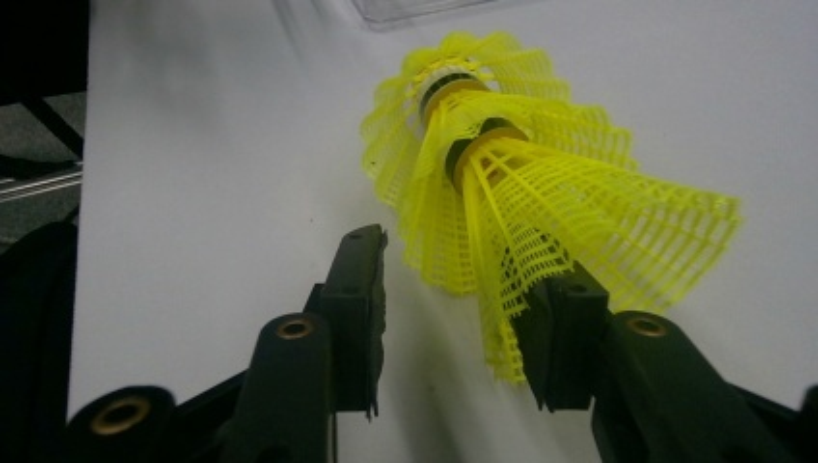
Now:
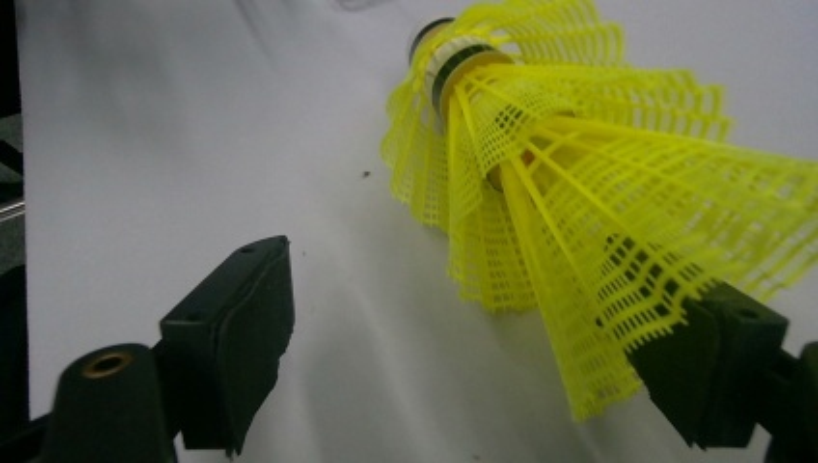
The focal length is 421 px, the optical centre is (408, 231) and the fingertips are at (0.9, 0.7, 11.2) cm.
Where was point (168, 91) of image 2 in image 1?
[210, 81]
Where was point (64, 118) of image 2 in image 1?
[122, 96]
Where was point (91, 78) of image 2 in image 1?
[148, 64]
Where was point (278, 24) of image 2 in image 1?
[313, 35]
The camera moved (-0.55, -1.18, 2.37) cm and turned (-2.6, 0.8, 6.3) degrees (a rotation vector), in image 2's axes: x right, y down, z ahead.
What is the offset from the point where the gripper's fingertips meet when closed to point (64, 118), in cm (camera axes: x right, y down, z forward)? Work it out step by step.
Same point in image 1: (122, 96)
Lens distortion: small
Without the rotation = (122, 96) rotated by (2.6, -0.8, -6.3) degrees = (95, 107)
Parallax in x = 95 − 64 = 31 px
Pixels from centre = 95 − 408 = -313 px
Depth = (focal length × move right − pixels from centre × move ahead) / parallax = (421 × (-0.55) − (-313) × 2.37) / 31 = (-231.55 − (-741.81)) / 31 = 510.26 / 31 = 16.5 cm
Right of the camera = (x − centre x) × depth / focal length = (64 − 408) × 16.5 / 421 = -13.5 cm
Down from the camera = (y − centre y) × depth / focal length = (118 − 231) × 16.5 / 421 = -4.4 cm
Offset = (right, down, depth) − fingertips = (-13.5, -4.4, 16.5) − (0.9, 0.7, 11.2) = (-14.4, -5.1, 5.3) cm
Is that point where the fingertips would close? no
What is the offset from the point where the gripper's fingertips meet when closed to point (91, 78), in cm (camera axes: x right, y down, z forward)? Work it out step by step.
Same point in image 1: (148, 64)
Lens distortion: small
Without the rotation = (148, 64) rotated by (2.6, -0.8, -6.3) degrees = (117, 71)
Parallax in x = 117 − 91 = 26 px
Pixels from centre = 117 − 408 = -291 px
Depth = (focal length × move right − pixels from centre × move ahead) / parallax = (421 × (-0.55) − (-291) × 2.37) / 26 = (-231.55 − (-689.67)) / 26 = 458.12 / 26 = 17.6 cm
Right of the camera ≈ -13.4 cm
Down from the camera ≈ -6.5 cm
Offset = (right, down, depth) − fingertips = (-13.4, -6.5, 17.6) − (0.9, 0.7, 11.2) = (-14.3, -7.2, 6.4) cm
Is that point where the fingertips would close? no
